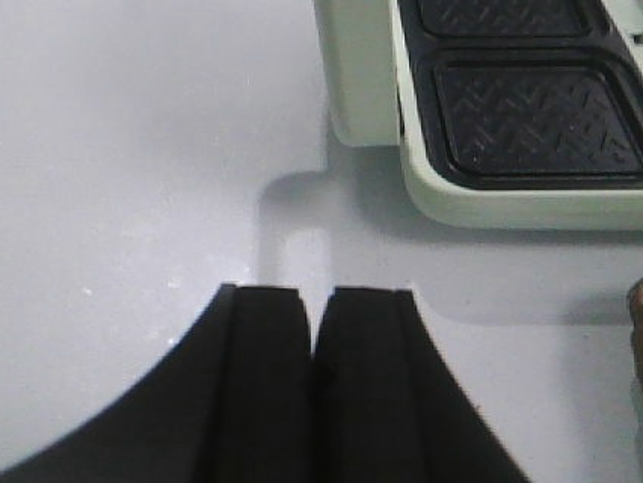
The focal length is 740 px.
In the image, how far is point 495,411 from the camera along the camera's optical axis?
369 millimetres

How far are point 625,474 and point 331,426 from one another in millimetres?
310

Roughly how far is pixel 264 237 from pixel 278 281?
0.032 metres

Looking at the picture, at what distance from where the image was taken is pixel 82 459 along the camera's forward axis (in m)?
0.075

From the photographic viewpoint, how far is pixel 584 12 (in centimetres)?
47.8

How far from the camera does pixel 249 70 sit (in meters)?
0.528

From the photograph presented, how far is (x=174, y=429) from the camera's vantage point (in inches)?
3.20

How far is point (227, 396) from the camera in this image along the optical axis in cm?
9.1

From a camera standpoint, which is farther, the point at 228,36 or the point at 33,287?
the point at 228,36

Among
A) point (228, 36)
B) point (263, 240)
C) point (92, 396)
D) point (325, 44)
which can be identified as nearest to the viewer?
point (325, 44)

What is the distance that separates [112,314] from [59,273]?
0.043 meters

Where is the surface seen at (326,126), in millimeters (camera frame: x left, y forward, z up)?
(-4, 491, 77)

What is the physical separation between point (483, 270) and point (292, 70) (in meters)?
0.210

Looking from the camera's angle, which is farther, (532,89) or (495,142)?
(532,89)

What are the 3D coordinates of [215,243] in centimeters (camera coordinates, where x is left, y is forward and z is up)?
(6.1, 42.7, -0.1)

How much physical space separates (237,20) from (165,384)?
515mm

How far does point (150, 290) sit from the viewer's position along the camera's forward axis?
0.406 meters

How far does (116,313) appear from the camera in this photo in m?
0.397

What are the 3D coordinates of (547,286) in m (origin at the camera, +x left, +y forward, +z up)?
(-0.124, 0.414, -0.024)

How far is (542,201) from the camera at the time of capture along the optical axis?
38.2 centimetres

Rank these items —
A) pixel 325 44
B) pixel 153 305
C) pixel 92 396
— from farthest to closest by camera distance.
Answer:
pixel 153 305
pixel 92 396
pixel 325 44

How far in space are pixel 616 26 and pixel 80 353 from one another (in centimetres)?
37.8
